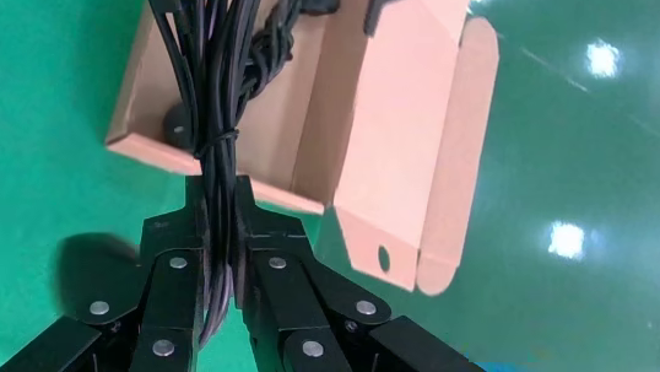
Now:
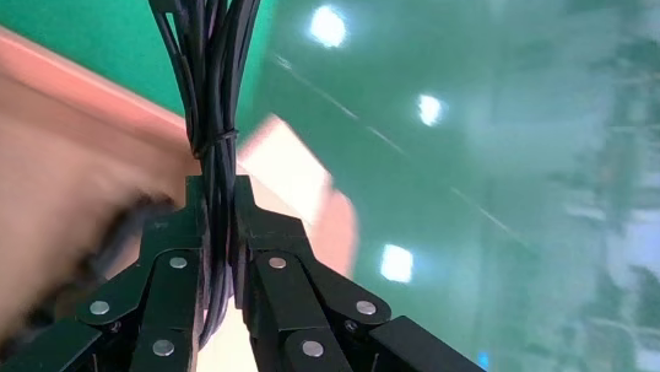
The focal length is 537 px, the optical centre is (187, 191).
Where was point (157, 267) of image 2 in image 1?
on the gripper
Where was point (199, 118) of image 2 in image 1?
on the gripper
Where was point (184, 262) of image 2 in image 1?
on the gripper
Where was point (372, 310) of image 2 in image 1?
on the gripper
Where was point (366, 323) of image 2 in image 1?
on the gripper
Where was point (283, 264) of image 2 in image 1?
on the gripper
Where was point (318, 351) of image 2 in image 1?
on the gripper
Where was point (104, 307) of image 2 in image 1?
on the gripper
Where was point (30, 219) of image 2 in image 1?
hidden
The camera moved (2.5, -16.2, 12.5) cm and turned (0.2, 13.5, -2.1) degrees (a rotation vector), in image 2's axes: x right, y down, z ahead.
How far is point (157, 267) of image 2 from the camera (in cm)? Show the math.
Same point in image 1: it moves with the camera, so can't triangulate
Depth: about 11.4 cm
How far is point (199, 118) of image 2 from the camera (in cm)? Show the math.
Same point in image 1: it moves with the camera, so can't triangulate
Depth: about 13.5 cm
